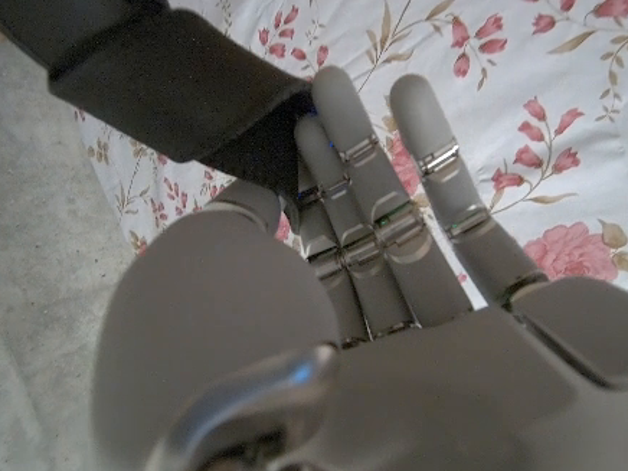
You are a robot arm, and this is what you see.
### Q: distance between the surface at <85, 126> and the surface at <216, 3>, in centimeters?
39.7 cm or so.

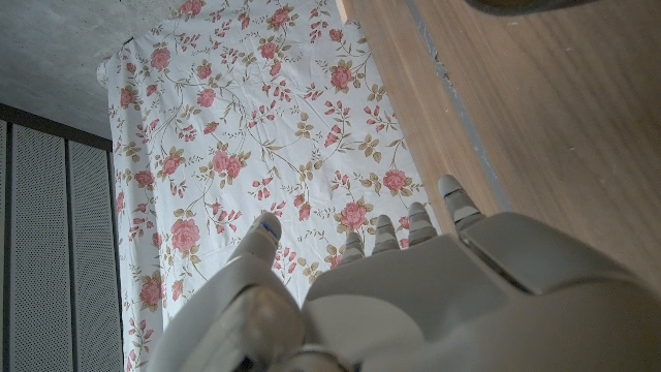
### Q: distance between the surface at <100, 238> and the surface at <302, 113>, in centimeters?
124.8 cm or so.

